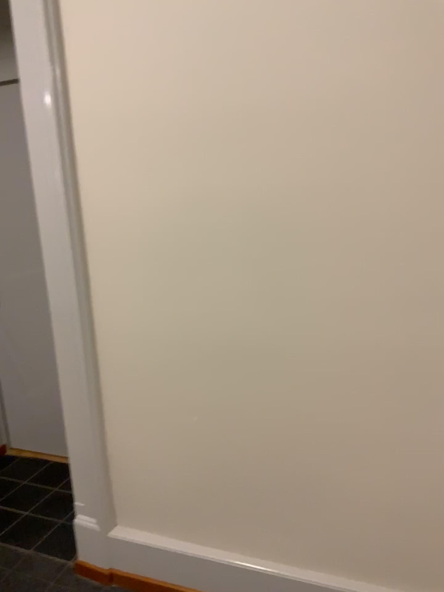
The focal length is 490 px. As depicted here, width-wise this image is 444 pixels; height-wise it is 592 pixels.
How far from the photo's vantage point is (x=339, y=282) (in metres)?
1.35

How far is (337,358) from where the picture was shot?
4.57ft

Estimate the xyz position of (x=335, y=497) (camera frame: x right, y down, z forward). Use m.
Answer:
(0.35, 0.63, 1.48)

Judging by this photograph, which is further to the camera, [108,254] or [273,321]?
[108,254]

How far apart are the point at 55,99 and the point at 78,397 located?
3.22 ft

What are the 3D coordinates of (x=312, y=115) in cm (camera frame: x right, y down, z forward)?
(24, -46, 128)

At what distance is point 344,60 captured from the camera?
123 cm

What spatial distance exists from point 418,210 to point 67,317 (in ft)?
3.79

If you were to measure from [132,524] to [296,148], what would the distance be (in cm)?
146

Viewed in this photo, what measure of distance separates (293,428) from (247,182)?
0.74 meters

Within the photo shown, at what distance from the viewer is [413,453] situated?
1.36m

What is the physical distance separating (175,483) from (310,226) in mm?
997

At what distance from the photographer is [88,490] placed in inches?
71.3

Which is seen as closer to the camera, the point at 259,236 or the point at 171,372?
the point at 259,236

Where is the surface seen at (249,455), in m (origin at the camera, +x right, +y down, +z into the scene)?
(0.09, 0.53, 1.56)

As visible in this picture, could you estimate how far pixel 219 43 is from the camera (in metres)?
1.33

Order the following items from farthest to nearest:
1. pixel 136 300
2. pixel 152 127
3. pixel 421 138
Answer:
1. pixel 136 300
2. pixel 152 127
3. pixel 421 138

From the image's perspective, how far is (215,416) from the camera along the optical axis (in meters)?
1.58

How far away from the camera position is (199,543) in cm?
170

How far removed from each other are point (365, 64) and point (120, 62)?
71 centimetres

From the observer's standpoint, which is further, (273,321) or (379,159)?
(273,321)

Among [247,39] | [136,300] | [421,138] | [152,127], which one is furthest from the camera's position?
[136,300]

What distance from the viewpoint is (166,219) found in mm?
1499
